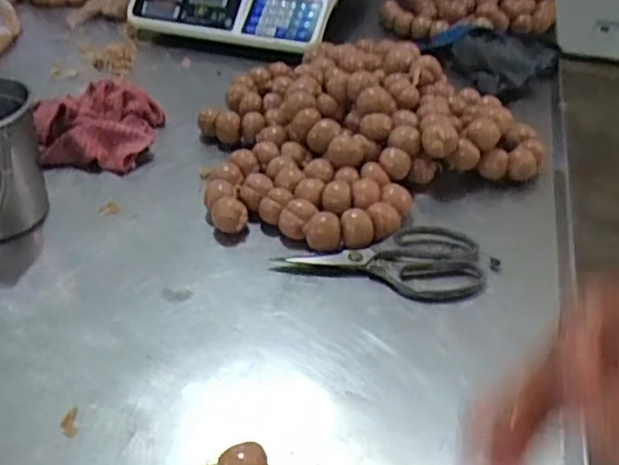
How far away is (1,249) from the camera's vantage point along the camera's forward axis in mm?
655

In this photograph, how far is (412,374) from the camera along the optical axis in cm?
53.2

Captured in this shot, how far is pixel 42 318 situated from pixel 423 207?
400 mm

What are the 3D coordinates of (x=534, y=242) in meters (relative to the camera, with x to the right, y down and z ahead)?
(0.232, 0.011, 0.661)

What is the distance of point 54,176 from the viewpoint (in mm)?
726

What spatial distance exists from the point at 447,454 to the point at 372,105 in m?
0.398

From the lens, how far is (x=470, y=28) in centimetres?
97.5

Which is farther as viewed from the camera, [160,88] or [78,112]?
[160,88]

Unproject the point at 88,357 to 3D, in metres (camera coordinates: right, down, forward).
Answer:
(-0.187, 0.106, 0.543)

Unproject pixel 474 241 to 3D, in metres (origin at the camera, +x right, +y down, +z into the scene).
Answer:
(0.168, 0.010, 0.652)

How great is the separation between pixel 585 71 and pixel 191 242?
211.5cm

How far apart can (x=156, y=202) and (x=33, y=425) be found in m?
0.284

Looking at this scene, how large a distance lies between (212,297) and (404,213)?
0.225 meters

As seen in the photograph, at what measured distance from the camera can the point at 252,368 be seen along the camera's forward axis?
0.537m

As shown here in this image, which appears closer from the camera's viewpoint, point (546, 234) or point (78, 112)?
point (546, 234)

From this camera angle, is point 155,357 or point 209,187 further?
point 209,187

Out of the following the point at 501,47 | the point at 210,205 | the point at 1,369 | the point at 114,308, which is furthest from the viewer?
the point at 501,47

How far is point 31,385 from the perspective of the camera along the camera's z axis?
52.0 centimetres

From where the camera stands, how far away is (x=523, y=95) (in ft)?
3.041

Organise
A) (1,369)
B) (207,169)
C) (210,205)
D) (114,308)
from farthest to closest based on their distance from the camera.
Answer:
(207,169), (210,205), (114,308), (1,369)

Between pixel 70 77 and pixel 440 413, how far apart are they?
2.276ft

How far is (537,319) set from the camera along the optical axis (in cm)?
57.4

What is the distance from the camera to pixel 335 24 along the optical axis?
3.471ft
